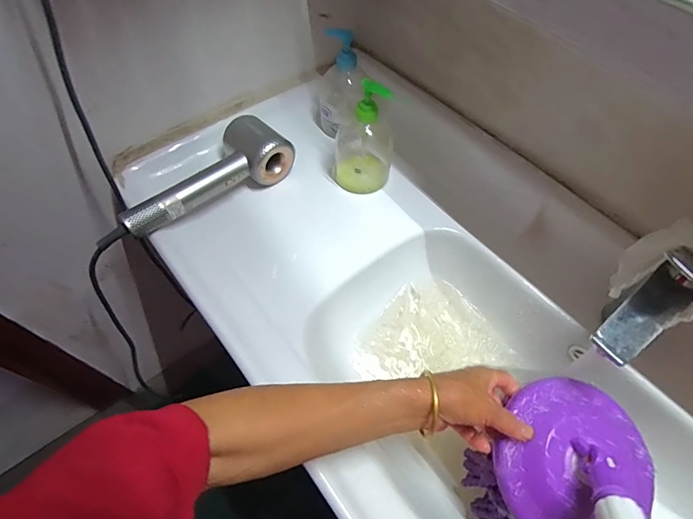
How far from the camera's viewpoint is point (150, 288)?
89.4 centimetres

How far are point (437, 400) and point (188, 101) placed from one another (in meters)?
0.545

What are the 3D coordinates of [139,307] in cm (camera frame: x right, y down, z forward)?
(-44.7, 10.4, 87.8)

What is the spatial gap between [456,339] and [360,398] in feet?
0.965

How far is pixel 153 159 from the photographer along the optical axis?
609mm

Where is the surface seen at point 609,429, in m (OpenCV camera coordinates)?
(0.265, 0.171, 0.403)

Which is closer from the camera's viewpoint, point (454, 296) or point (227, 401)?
point (227, 401)

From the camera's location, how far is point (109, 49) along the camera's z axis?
0.476 metres

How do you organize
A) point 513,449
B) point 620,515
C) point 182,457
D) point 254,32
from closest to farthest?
point 182,457, point 620,515, point 513,449, point 254,32

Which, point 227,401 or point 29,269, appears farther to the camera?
point 29,269

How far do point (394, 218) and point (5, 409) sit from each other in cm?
117.5

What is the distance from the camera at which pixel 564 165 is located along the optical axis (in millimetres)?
533

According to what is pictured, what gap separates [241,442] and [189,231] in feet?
1.124

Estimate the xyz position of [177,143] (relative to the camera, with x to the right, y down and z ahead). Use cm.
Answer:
(-26.4, -18.1, 62.8)

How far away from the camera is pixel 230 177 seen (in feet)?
1.890

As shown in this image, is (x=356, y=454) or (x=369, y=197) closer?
(x=356, y=454)

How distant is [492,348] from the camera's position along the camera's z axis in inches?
23.58

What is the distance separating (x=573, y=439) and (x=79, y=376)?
3.232 ft

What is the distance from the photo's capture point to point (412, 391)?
1.187 feet

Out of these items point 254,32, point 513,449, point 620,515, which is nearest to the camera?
point 620,515

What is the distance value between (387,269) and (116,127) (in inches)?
16.92

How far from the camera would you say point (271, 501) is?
1.069 m

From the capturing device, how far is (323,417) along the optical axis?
1.108 ft
